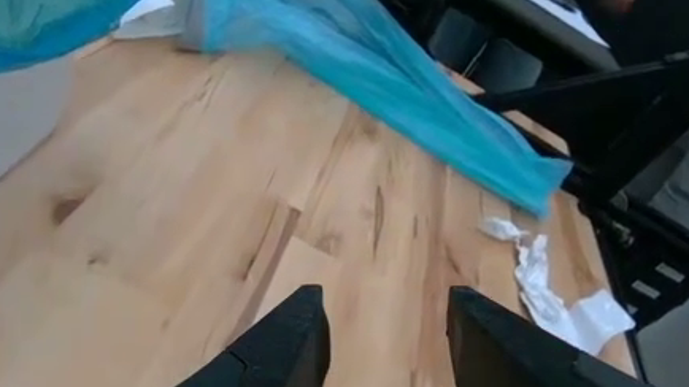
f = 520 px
the spot at 88,211 distance from viewpoint ... 324 millimeters
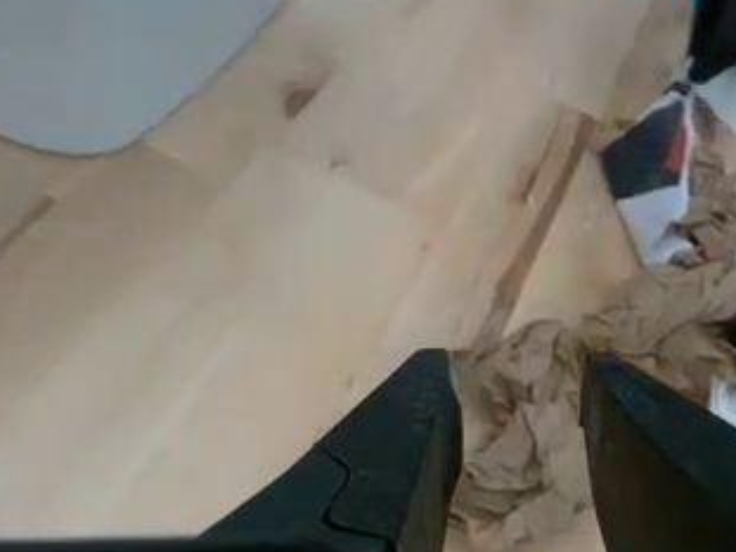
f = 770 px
the spot at 552,223 distance from viewpoint ... 371 millimeters
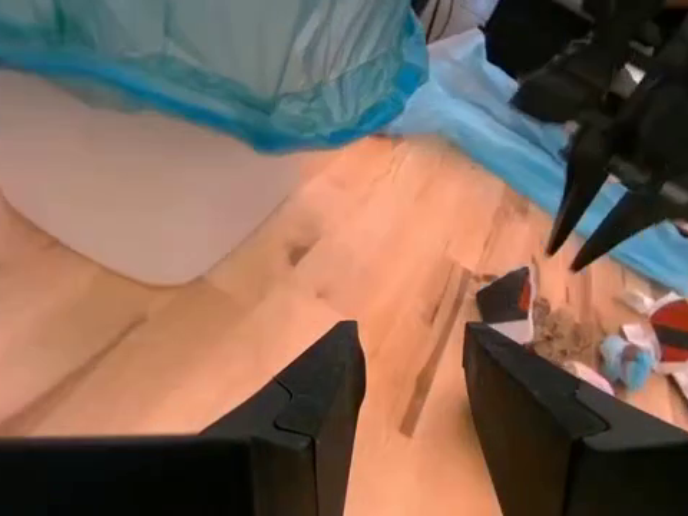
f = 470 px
the spot at 478,204 distance from viewpoint ... 539 millimeters
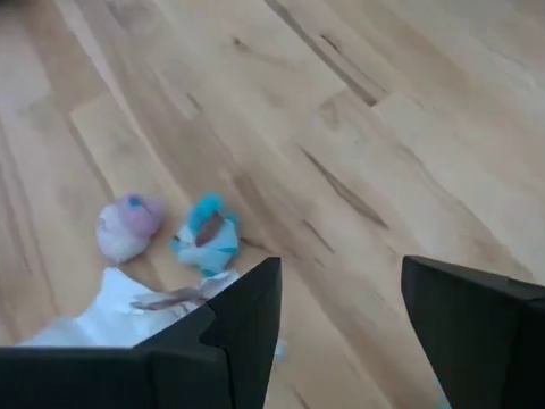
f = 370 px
the spot at 130,63 distance from viewpoint ... 382 millimeters
